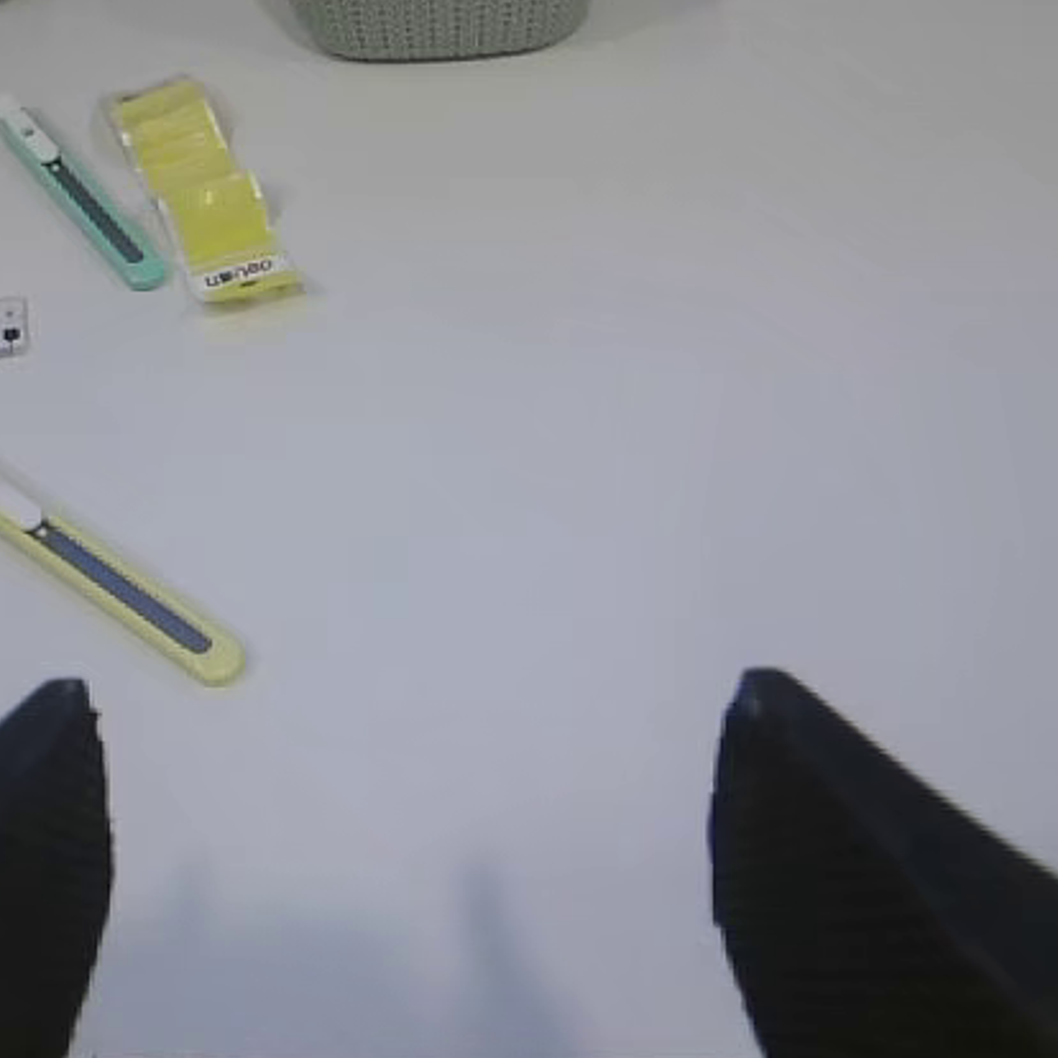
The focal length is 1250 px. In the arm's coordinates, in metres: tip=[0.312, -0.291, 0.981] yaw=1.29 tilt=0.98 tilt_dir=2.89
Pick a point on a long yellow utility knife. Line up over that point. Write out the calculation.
Long yellow utility knife: at (88, 568)
Going straight down, the gripper lands at: (437, 1019)
Error right in the image ≈ -0.101 m
Error up in the image ≈ 0.128 m
Image right, in the arm's axes = (cos(yaw), sin(yaw)) = (cos(1.29), sin(1.29)) = (0.277, 0.961)
Image up, in the arm's axes = (-sin(yaw), cos(yaw)) = (-0.961, 0.277)
Move = error right × image right + error up × image up = -0.101 × (0.277, 0.961) + 0.128 × (-0.961, 0.277) = (-0.151, -0.062) m
Goal = tip + move = (0.312, -0.291) + (-0.151, -0.062) = (0.161, -0.353) m
Distance to move = √((-0.151)² + (-0.062)²) = 0.163 m
Already lined up (within 0.02 m)? 0.163 ≥ 0.02, so no
